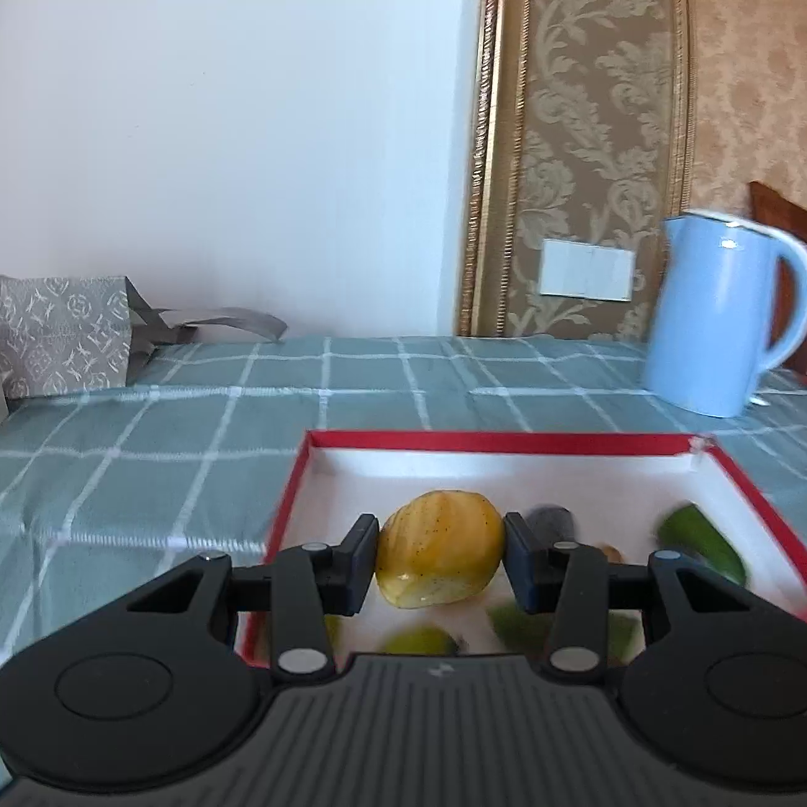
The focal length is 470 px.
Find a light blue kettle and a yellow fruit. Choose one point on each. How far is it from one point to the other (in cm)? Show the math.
Light blue kettle: pixel (709, 340), depth ≈ 45.8 cm
Yellow fruit: pixel (439, 550), depth ≈ 13.0 cm
Offset in the image plane ≈ 32.9 cm
Depth offset = 45.8 - 13.0 = 32.8 cm
Distance = √(offset in the image plane² + depth offset²) = √(32.9² + 32.8²) = 46.5 cm
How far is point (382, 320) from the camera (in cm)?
76.0
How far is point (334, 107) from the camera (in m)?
0.590
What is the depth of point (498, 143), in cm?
58.0
